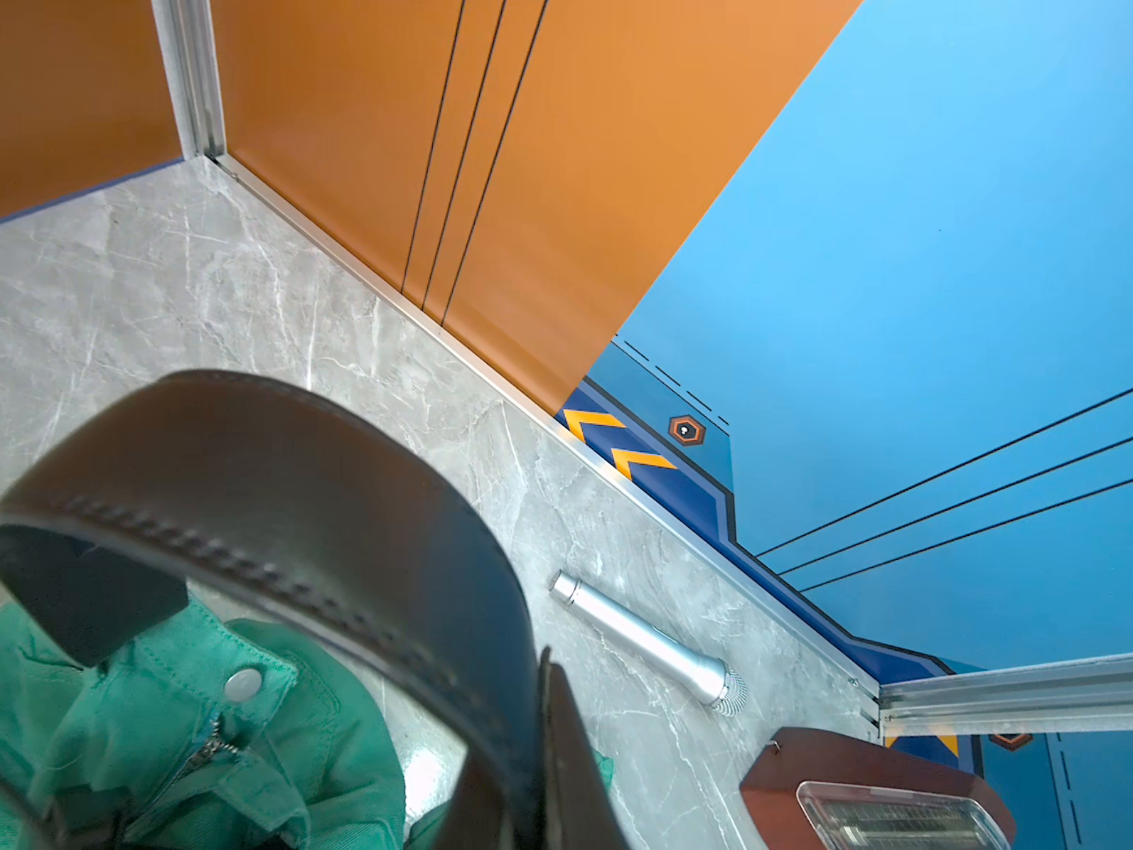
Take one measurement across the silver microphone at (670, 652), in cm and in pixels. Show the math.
Real span ≈ 24.7 cm
Edge pixels: (560, 573), (745, 705)
Apparent span = sqrt((745 - 560)^2 + (705 - 573)^2) = 227 px
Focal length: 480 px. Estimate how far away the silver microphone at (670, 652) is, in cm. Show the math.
Depth = focal length * real span / apparent span = 480 * 24.7 / 227 = 52.2 cm
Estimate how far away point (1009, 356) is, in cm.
38.2
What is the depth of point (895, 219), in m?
0.365
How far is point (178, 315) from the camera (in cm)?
52.6
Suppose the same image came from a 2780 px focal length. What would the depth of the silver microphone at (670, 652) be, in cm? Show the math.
Depth = focal length * real span / apparent span = 2780 * 24.7 / 227 = 302.5 cm
